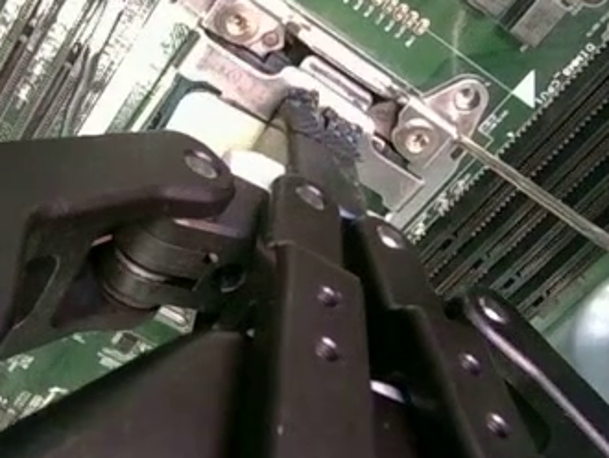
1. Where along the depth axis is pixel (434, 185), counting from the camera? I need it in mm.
170 millimetres.
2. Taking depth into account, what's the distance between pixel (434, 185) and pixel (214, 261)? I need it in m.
0.074 metres.
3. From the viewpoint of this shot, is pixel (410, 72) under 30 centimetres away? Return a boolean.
True
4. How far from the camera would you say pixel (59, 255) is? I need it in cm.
9.3 centimetres.
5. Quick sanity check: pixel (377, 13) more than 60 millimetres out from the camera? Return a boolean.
True
